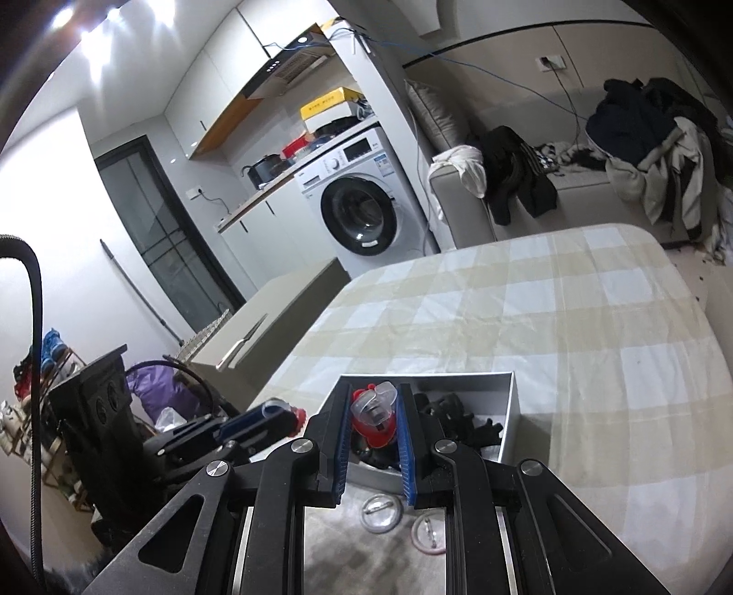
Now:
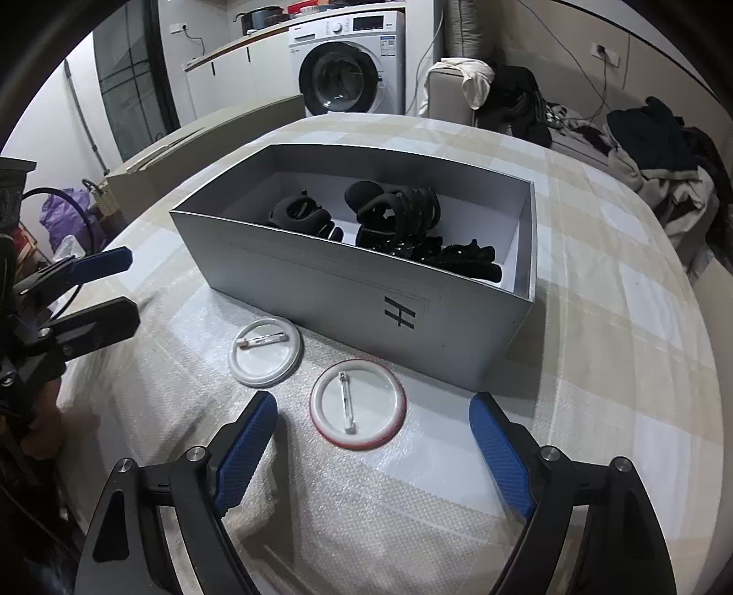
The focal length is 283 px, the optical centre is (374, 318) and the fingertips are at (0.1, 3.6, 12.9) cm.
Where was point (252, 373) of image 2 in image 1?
[375, 526]
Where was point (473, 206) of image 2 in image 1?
[481, 392]
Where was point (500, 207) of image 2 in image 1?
[500, 389]
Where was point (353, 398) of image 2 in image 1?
[433, 529]
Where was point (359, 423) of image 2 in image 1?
[437, 541]
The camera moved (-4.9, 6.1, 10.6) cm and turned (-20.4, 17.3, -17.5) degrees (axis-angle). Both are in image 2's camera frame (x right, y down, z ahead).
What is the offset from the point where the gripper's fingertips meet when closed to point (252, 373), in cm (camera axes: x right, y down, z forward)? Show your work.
Same point in image 1: (375, 526)
Lens distortion: too large to triangulate
Depth by eye ≈ 13.2 cm
Right of the camera ≈ -6.2 cm
Down from the camera ≈ 2.8 cm
Offset = (right, down, depth) - fingertips = (-6.2, 2.8, 13.2) - (0.1, 3.6, 12.9) = (-6.3, -0.8, 0.3) cm
Between the fingers? no
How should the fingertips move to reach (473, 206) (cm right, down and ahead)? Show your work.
Same point in image 1: (481, 392)
Lens distortion: too large to triangulate
Depth by eye ≈ 15.3 cm
Right of the camera ≈ 5.9 cm
Down from the camera ≈ -6.7 cm
Offset = (right, down, depth) - fingertips = (5.9, -6.7, 15.3) - (0.1, 3.6, 12.9) = (5.8, -10.3, 2.4) cm
Between the fingers? no
